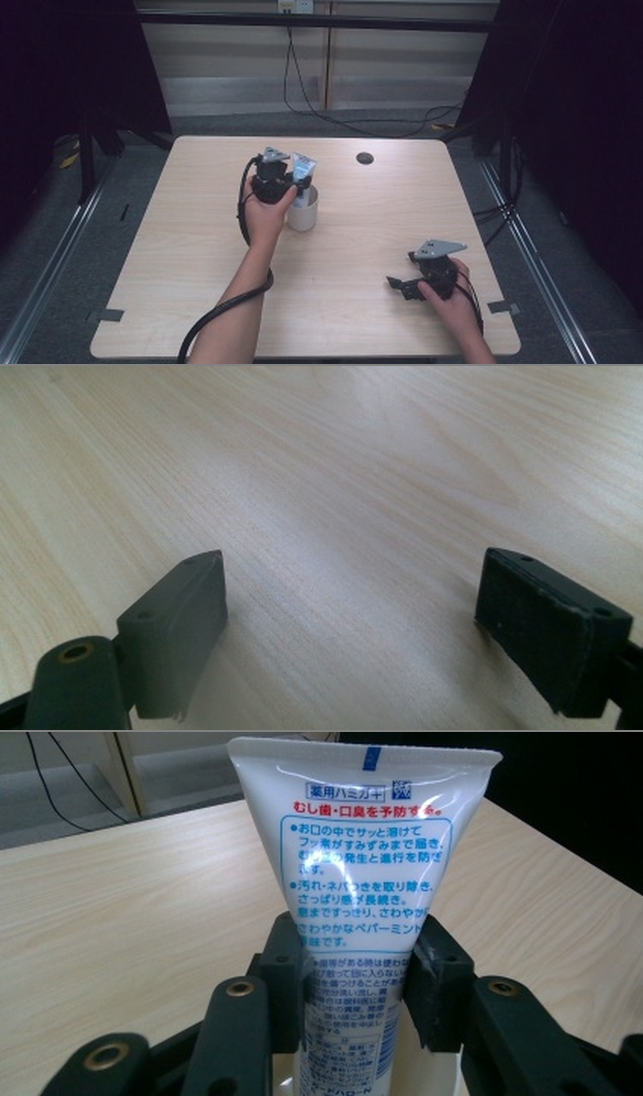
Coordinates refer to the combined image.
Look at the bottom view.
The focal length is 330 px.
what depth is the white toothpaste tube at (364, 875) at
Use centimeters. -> 7.3 centimeters.
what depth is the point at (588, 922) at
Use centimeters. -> 32.3 centimeters.
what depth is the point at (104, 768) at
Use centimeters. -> 137.1 centimeters.
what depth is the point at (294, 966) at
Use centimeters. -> 7.1 centimeters.
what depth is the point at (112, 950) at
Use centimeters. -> 22.8 centimeters.
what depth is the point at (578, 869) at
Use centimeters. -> 38.2 centimeters.
